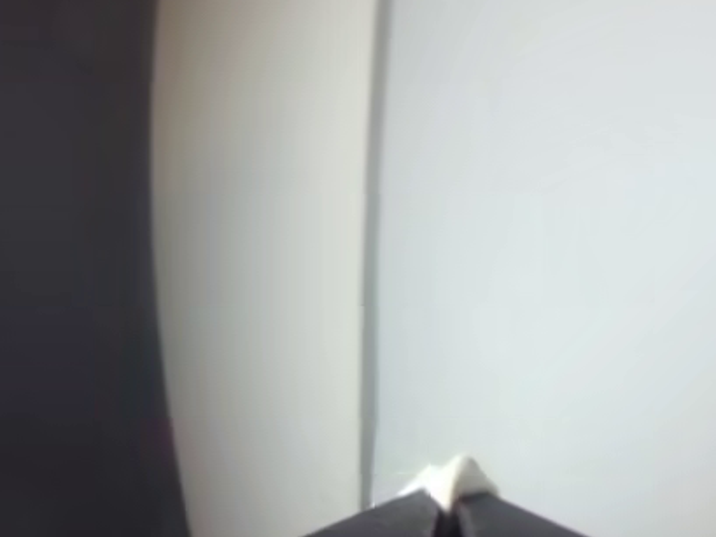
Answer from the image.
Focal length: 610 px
Between point <599, 530> and point <100, 305>, what's the distance (m)? Number only.
Answer:
0.816
Between point <312, 195> and point <526, 494>, what's the distance (m)? Number only.
Answer:
0.478
Between point <72, 275> and point <541, 123>, what's the distance (m)? Number only.
Answer:
0.729
I want to know how far point <599, 530> is from the camera. Give it in m. Number only.
Answer:
0.575
how far away is point <526, 494> from the camera in this shot
Give it in m. Number only.
Answer:
0.636
Can you tell how far point <529, 357> is from the camera (m)? Number only.
Answer:
0.617
Distance of point <72, 275> from the lens (m)? Number only.
Answer:
0.894
Would point <100, 305> be farther from the viewpoint than point <541, 123>? Yes or no?
Answer:
Yes.
